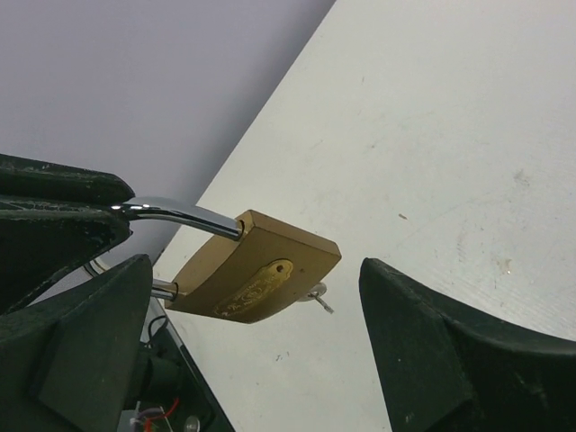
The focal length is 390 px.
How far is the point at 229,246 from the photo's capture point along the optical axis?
15.5cm

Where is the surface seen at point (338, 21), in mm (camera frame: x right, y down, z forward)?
(94, -364, 733)

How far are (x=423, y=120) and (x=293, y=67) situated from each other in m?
0.33

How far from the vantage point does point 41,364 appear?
72mm

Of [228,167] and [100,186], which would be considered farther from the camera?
[228,167]

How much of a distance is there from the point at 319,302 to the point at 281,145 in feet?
1.02

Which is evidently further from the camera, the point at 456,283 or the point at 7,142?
the point at 7,142

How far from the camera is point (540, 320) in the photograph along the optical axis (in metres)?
0.36

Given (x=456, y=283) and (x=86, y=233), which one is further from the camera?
(x=456, y=283)

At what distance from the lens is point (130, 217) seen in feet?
0.42

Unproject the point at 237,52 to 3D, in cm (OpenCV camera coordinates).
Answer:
(-9.8, -31.1, 73.8)

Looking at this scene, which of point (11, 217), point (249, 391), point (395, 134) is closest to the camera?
point (11, 217)

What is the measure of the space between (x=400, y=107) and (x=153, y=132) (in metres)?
0.43

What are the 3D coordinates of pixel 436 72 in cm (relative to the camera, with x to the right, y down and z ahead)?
(20.3, -19.8, 54.9)

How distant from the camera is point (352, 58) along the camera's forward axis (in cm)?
66.7

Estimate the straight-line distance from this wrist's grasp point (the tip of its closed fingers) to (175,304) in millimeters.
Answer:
46

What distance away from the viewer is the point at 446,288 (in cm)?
42.2

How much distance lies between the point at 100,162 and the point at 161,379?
0.38 m

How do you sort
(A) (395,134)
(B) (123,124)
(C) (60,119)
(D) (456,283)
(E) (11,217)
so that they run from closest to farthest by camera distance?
(E) (11,217)
(D) (456,283)
(A) (395,134)
(C) (60,119)
(B) (123,124)

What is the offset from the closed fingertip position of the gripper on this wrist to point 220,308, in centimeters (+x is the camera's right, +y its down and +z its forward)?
(-1.8, 2.3, 2.5)

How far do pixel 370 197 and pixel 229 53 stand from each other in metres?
0.41

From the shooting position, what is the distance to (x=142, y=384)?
52.8cm

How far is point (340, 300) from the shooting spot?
1.609 feet

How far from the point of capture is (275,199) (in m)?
0.64

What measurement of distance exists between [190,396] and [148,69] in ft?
1.75

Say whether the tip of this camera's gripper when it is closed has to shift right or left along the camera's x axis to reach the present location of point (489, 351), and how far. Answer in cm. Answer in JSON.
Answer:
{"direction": "right", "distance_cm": 4.7}

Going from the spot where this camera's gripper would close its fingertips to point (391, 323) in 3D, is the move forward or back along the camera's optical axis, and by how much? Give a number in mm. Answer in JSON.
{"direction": "back", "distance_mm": 33}
